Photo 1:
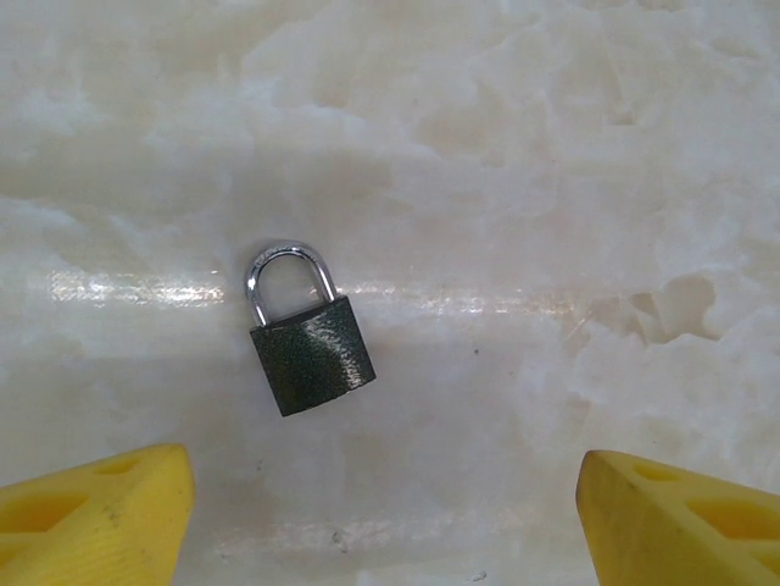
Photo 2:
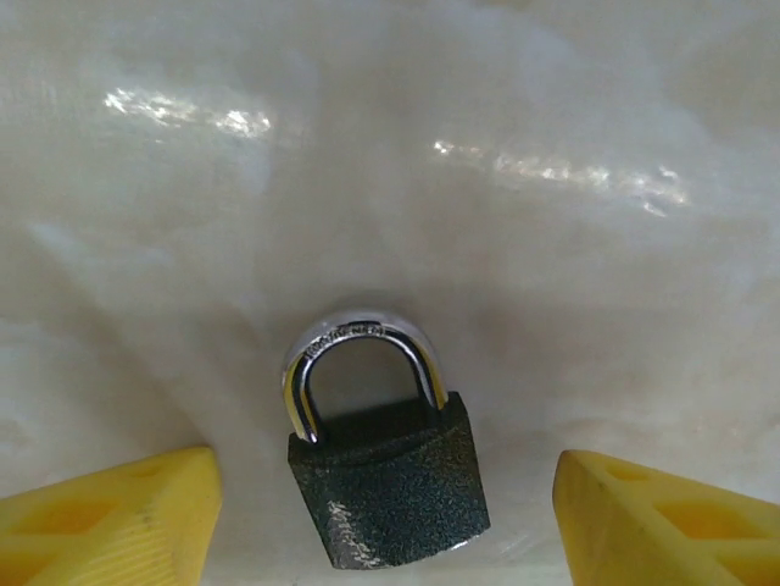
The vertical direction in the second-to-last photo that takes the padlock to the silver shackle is up.
